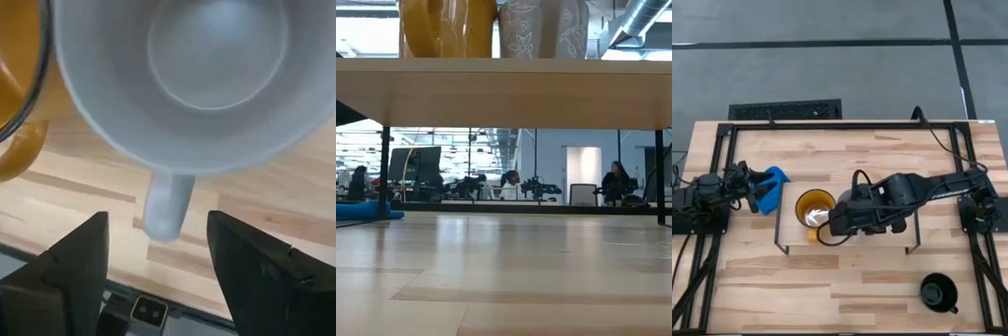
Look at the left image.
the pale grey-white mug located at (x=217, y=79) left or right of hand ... right
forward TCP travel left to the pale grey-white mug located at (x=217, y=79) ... 8 centimeters
